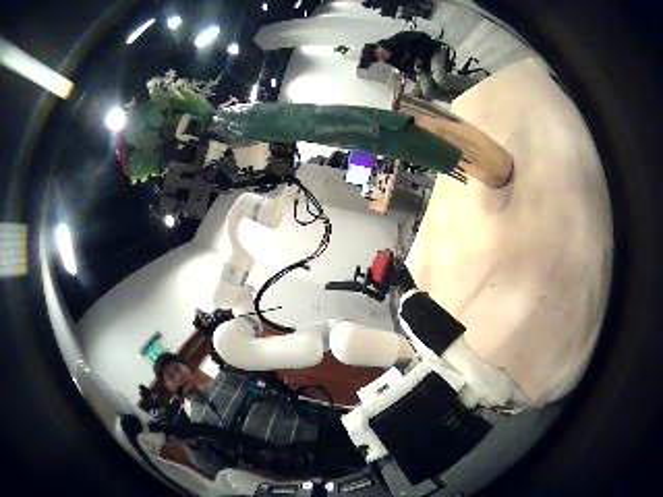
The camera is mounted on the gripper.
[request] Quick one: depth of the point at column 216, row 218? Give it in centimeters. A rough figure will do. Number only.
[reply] 296
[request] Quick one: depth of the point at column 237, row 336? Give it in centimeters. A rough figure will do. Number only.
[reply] 34
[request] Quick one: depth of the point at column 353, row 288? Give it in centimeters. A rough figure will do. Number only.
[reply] 192
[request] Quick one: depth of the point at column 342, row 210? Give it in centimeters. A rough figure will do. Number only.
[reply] 292
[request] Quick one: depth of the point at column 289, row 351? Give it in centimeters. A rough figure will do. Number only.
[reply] 35
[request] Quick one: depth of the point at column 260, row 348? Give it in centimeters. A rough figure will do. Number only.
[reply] 33
